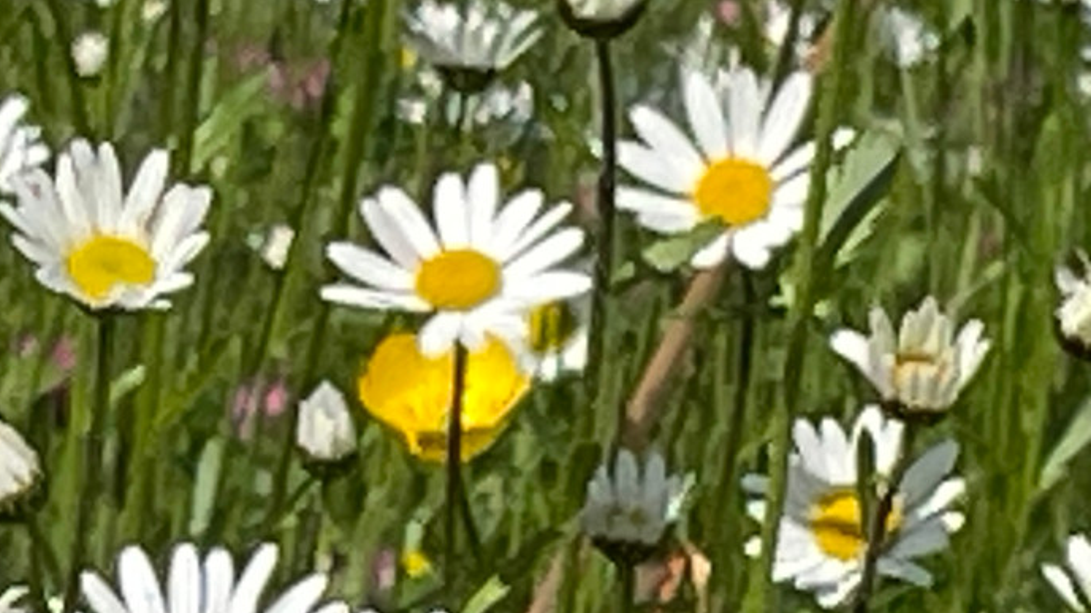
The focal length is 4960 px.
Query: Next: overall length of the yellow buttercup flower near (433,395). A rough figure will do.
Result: ~1 inch
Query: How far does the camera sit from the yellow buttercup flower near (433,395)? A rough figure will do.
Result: ~28 inches
